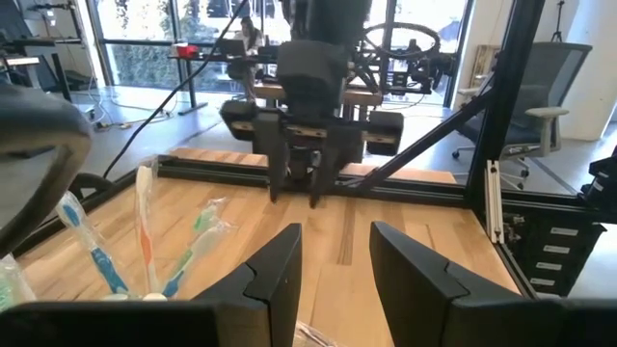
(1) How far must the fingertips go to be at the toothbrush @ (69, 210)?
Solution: about 241 mm
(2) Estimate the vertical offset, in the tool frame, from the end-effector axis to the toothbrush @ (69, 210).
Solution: down: 53 mm
